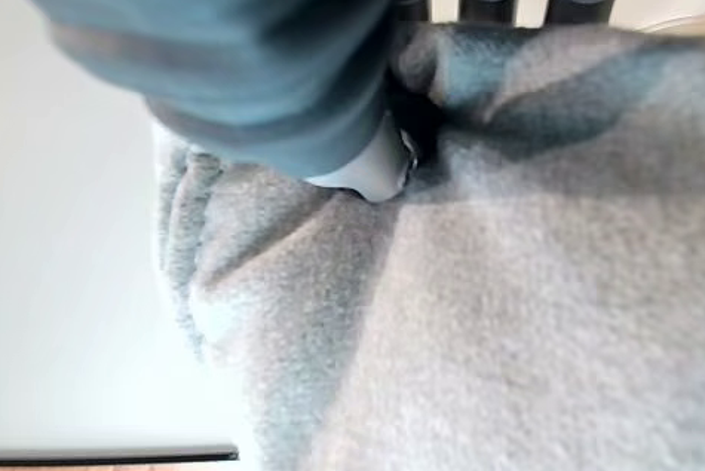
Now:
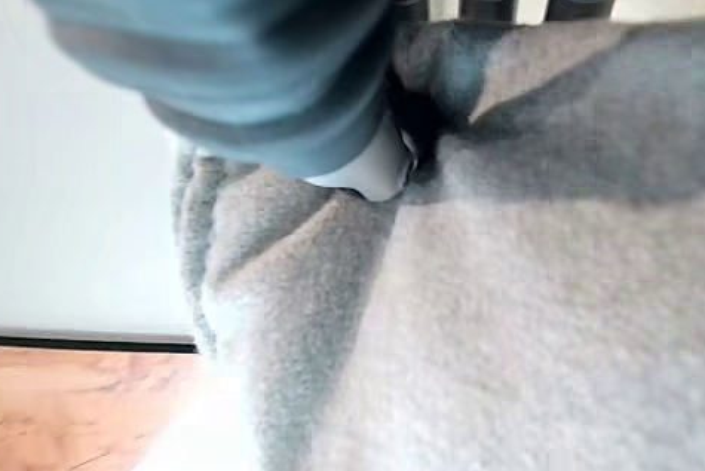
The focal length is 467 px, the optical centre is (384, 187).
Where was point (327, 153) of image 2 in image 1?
on the gripper
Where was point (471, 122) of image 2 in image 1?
moved
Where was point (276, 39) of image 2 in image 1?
on the gripper
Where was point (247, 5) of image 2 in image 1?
on the gripper
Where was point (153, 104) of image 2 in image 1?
on the gripper
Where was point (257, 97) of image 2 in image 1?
on the gripper
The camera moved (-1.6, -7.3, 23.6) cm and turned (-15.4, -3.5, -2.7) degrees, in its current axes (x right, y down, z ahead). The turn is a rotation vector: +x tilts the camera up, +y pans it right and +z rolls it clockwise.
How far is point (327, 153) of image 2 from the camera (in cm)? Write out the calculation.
Same point in image 1: it moves with the camera, so can't triangulate
Depth ~ 8.2 cm
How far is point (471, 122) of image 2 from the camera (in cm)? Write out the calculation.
Same point in image 1: it moved, so can't triangulate
Depth ~ 10.0 cm
